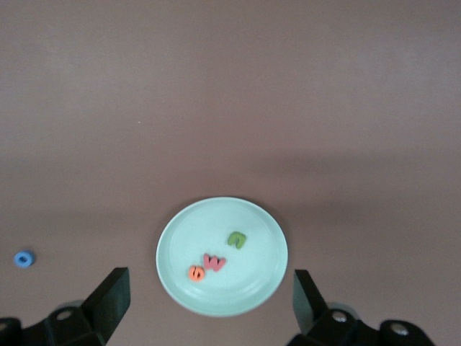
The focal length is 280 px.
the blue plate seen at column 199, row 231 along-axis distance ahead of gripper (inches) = 10.2
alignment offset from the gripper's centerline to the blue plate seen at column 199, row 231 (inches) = 1.5 to the left; 2.3 down
